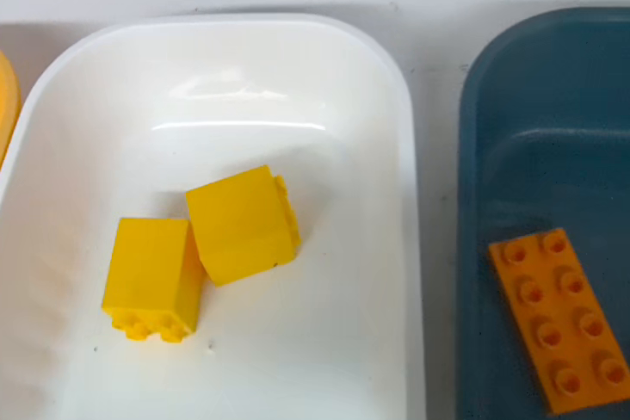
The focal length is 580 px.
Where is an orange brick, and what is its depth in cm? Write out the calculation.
Pixel: (562, 323)
Edges: (521, 337), (599, 307)
Size in pixels = √((599 − 521)² + (337 − 307)²) = 84 px
True size ≈ 3.2 cm
Depth = focal length × true size ÷ size in pixels = 580 × 3.2 ÷ 84 = 22.1 cm
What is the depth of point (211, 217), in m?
0.246
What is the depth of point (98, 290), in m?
0.272
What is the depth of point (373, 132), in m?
0.258
